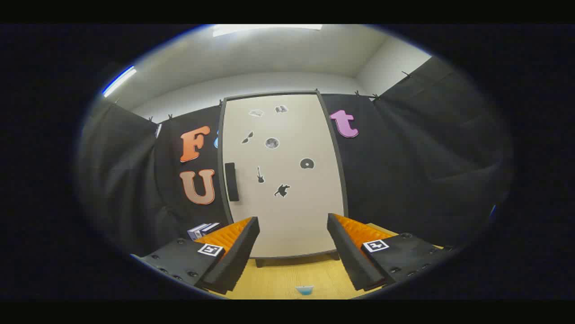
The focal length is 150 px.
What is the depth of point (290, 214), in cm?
48.4
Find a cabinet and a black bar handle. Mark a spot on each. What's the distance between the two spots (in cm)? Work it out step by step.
Cabinet: at (287, 180), depth ≈ 50.1 cm
Black bar handle: at (232, 182), depth ≈ 47.1 cm
Offset in the image plane ≈ 18.9 cm
Depth offset = 50.1 - 47.1 = 3.0 cm
Total distance = √(offset in the image plane² + depth offset²) = √(18.9² + 3.0²) = 19.1 cm
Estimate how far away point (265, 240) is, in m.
0.47
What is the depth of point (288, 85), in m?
1.91
